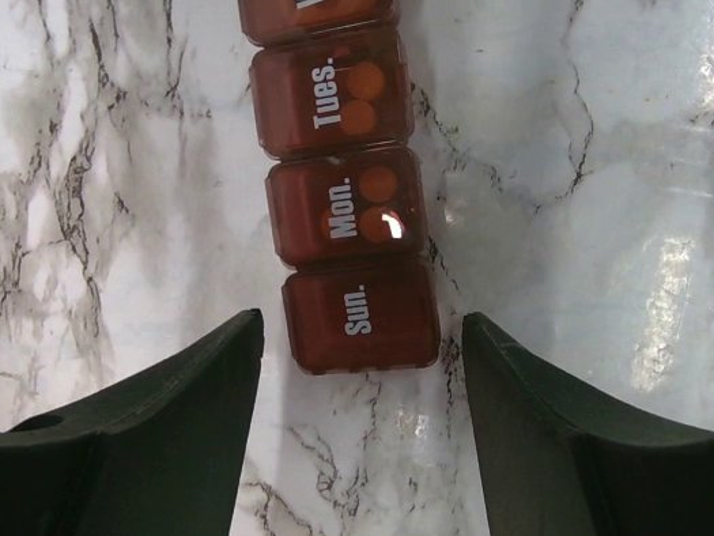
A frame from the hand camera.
Tell me the distance from the viewpoint to the spot at pixel x=688, y=188. Report lengths in cm.
13.1

Tell me the distance from the viewpoint to the spot at pixel x=269, y=285. Report lengths in cm.
17.0

Tell me the distance from the viewpoint to the spot at pixel x=544, y=79. Report lengths in cm.
13.7

Tell me the distance from the viewpoint to the spot at pixel x=157, y=331. Report lengths in cm.
18.5

Tell me the distance from the viewpoint to the spot at pixel x=362, y=93. Report lengths in cm.
13.0

Tell me the distance from the viewpoint to the spot at pixel x=199, y=528. Report lengths in cm.
9.8

